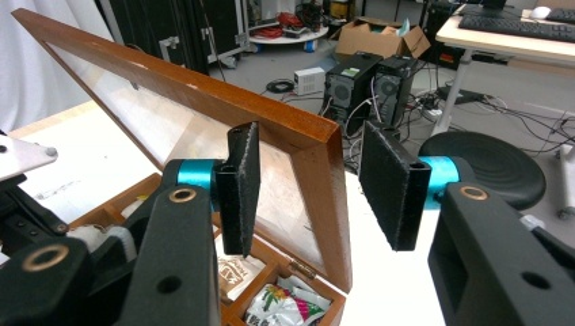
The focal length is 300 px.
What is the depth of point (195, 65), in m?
1.403
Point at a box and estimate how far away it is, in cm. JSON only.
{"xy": [362, 37], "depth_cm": 234.3}
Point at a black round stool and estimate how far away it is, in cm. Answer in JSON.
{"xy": [507, 171], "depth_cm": 76.1}
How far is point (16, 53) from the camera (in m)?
1.321
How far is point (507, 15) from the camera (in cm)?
116.5
